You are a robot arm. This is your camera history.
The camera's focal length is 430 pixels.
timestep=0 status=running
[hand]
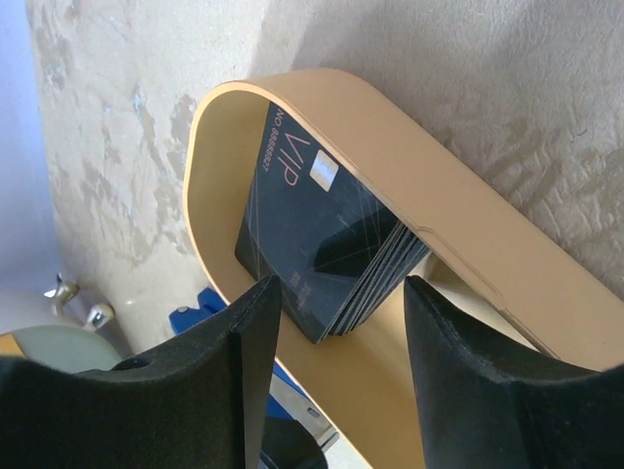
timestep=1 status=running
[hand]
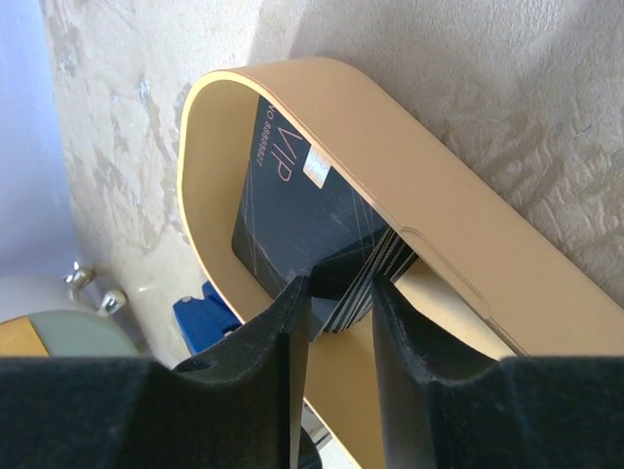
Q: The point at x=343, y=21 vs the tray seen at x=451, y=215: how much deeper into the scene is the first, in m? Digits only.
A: 0.036
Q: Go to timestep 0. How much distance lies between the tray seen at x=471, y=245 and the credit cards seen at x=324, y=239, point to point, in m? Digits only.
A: 0.054
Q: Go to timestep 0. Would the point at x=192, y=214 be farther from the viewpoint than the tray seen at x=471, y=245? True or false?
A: true
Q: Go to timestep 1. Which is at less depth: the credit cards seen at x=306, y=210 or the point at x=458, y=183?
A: point at x=458, y=183
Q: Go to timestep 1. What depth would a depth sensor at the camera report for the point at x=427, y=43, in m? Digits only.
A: 0.115
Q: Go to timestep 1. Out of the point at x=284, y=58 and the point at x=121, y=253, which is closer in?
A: point at x=284, y=58
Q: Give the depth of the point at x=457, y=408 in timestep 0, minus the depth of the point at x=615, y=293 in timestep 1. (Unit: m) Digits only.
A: -0.024
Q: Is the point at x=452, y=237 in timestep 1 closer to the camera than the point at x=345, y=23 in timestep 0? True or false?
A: true
